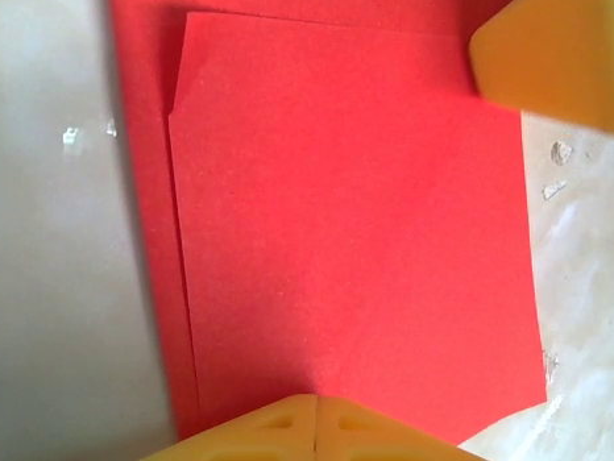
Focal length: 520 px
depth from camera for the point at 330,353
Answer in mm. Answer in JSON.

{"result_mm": 97}

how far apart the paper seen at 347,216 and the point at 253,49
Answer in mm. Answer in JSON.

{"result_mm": 34}

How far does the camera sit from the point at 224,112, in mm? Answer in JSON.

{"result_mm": 82}

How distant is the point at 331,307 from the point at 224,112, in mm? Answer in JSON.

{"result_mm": 40}

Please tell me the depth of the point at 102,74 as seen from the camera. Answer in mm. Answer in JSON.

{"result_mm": 72}

